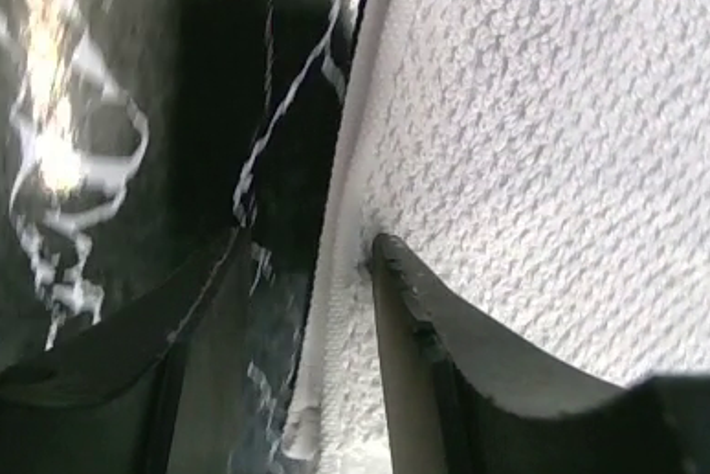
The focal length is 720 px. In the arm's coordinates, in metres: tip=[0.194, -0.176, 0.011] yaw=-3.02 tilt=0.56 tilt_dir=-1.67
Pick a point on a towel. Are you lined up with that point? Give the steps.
Towel: pixel (608, 46)
Going straight down, the gripper lands at: (304, 245)
Error right in the image ≈ 0.060 m
Error up in the image ≈ 0.043 m
Image right, in the arm's axes = (cos(yaw), sin(yaw)) = (cos(-3.02), sin(-3.02)) = (-0.993, -0.121)
Image up, in the arm's axes = (-sin(yaw), cos(yaw)) = (0.121, -0.993)
Move = error right * image right + error up * image up = 0.060 * (-0.993, -0.121) + 0.043 * (0.121, -0.993) = (-0.054, -0.050) m
Target = tip + move = (0.194, -0.176) + (-0.054, -0.050) = (0.140, -0.226) m
Distance to move = sqrt((-0.054)^2 + (-0.050)^2) = 0.074 m
Lined up (within 0.02 m)? 0.074 >= 0.02, so no
